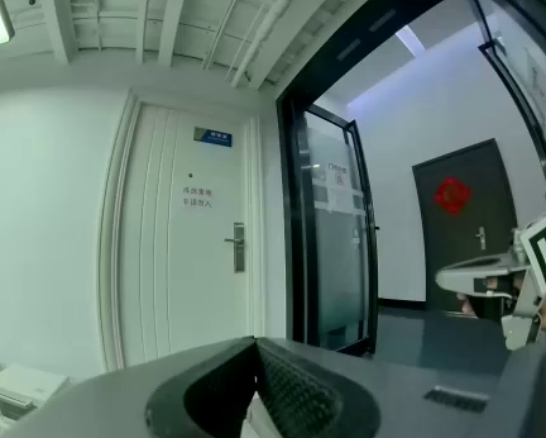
Operator: Report the depth value at the lock plate at <238, 248>. [centimetres]
Robot: 127.9 centimeters
Operator: Nearer to camera: pixel <266, 80>, or pixel <218, 117>?
Robot: Pixel <218, 117>
Operator: Need the closer of pixel <398, 339> and pixel <187, 239> to the camera.
Robot: Pixel <187, 239>
Operator: Distance of pixel <167, 218> from the lens in centimetres?
Robot: 108.8 centimeters
